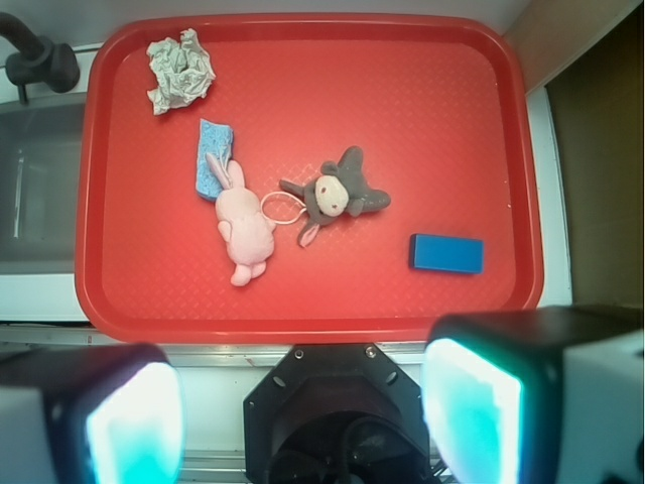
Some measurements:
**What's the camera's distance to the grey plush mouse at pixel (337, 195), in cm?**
Approximately 26.9 centimeters.

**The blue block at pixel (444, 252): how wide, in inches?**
Approximately 1.2 inches.

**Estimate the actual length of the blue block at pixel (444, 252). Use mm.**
69 millimeters or so.

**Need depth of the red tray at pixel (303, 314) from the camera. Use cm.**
Roughly 29.6 centimeters.

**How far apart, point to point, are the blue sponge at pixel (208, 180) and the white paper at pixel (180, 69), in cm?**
Just about 10.9 centimeters.

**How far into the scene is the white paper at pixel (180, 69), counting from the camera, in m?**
Somewhere near 0.297 meters.

